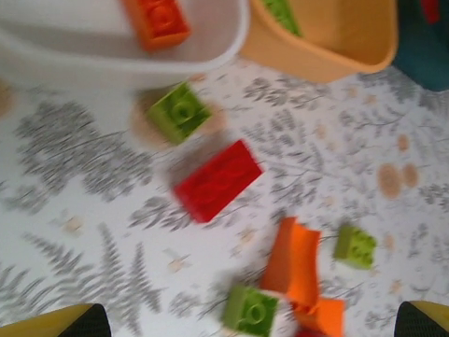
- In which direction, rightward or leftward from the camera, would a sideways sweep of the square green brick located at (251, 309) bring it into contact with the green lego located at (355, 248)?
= rightward
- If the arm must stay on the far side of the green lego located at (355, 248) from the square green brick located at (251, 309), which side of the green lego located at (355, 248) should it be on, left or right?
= right
